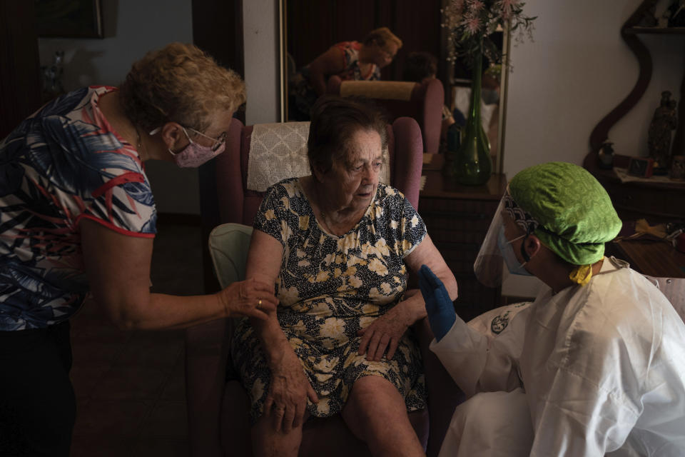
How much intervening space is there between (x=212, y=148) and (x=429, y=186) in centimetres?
145

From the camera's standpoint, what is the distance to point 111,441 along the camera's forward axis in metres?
2.28

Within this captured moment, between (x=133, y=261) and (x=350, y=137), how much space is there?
0.73 metres

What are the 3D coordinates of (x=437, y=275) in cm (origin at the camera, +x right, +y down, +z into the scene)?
(28, 14, 186)

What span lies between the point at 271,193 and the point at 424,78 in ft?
4.15

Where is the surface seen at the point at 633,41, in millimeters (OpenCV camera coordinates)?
(1269, -817, 2771)

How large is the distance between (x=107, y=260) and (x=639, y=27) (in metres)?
2.44

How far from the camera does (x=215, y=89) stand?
1.31 meters

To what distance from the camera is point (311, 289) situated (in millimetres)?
1803

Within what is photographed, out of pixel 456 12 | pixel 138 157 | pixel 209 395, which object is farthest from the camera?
pixel 456 12

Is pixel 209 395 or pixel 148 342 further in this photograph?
pixel 148 342

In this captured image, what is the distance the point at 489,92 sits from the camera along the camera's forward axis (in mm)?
2855

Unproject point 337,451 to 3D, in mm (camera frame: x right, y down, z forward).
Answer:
(-12, 571, 1626)

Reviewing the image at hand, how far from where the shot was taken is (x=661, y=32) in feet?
8.70

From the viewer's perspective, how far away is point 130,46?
4.56 metres

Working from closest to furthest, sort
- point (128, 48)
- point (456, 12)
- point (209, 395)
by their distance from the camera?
1. point (209, 395)
2. point (456, 12)
3. point (128, 48)

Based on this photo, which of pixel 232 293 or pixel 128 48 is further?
pixel 128 48

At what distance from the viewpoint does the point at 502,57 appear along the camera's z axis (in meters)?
2.79

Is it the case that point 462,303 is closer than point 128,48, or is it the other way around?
point 462,303

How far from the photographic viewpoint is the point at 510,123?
295cm

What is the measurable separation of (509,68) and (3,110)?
2021 mm

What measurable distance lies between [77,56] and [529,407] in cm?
426

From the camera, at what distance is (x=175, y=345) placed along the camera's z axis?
119 inches
